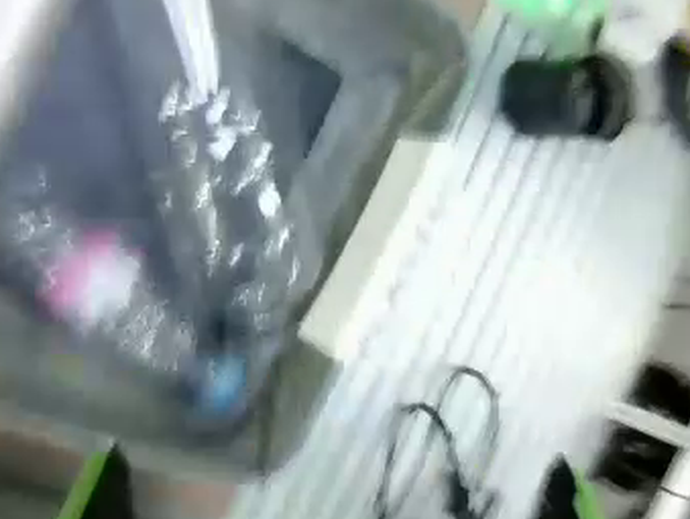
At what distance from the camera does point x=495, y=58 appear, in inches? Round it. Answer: 27
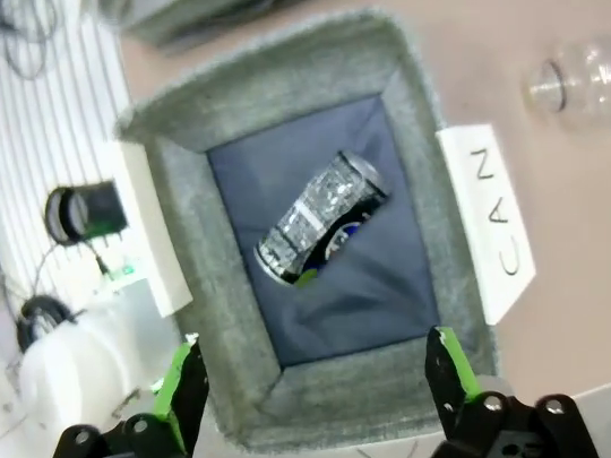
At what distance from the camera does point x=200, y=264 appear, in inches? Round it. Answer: 14
